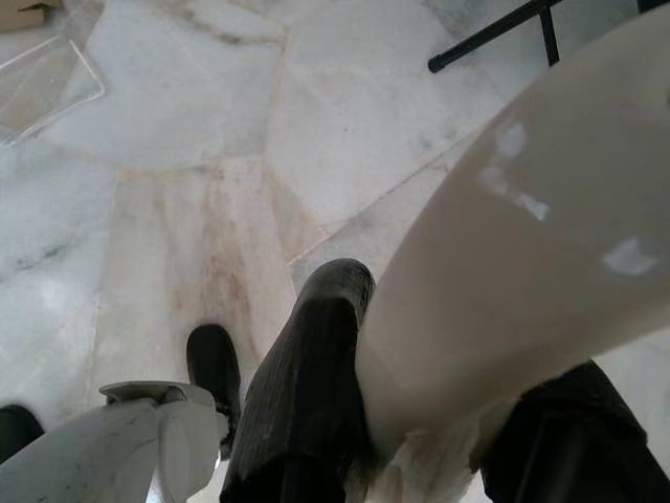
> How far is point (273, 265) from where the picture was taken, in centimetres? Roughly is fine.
I'd say 68 cm.
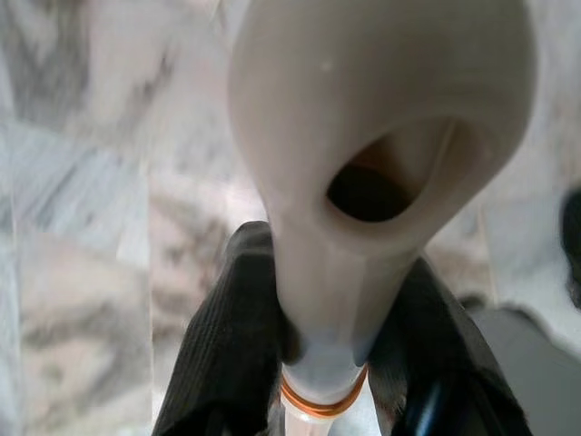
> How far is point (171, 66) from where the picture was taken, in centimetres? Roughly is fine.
I'd say 72 cm.
